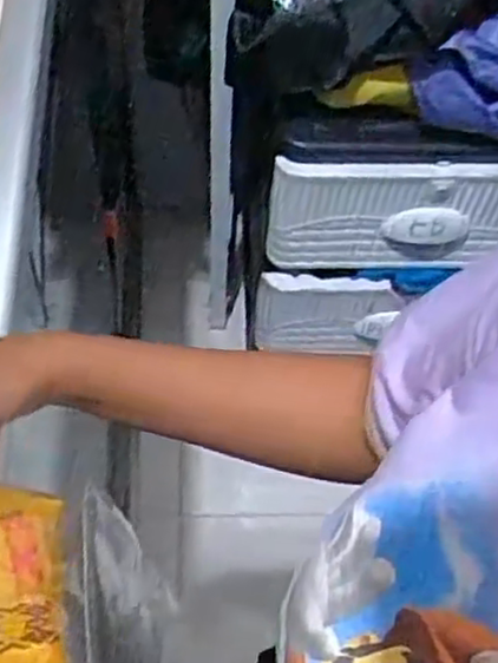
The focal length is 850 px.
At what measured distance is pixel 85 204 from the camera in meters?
1.421

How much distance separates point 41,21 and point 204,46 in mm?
567

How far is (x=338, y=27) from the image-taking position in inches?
34.68

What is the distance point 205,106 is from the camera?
128.0cm

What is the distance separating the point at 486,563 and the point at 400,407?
0.132m

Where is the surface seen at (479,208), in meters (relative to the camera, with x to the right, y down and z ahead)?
(0.277, -0.147, 1.035)

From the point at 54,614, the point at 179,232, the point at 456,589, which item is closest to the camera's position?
the point at 456,589

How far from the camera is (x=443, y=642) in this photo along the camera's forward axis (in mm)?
293

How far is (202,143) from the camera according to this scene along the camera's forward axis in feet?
4.417

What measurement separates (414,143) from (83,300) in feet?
2.613

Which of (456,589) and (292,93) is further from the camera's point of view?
(292,93)

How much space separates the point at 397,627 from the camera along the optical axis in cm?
30.7

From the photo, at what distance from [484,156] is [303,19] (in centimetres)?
25.7

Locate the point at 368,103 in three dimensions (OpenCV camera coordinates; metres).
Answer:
(0.129, -0.247, 0.937)

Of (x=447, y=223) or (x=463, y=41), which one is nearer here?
(x=463, y=41)

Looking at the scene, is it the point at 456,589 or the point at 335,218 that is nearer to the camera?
the point at 456,589

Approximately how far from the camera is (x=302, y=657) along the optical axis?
1.119ft

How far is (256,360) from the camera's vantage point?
47.4 centimetres

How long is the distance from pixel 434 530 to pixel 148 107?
1.064 meters

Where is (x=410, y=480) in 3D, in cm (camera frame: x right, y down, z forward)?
(6.1, 5.7, 32.1)

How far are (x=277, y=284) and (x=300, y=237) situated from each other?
102 millimetres

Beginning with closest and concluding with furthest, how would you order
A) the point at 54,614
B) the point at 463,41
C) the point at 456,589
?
the point at 456,589 < the point at 54,614 < the point at 463,41

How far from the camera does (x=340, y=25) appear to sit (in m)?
0.878
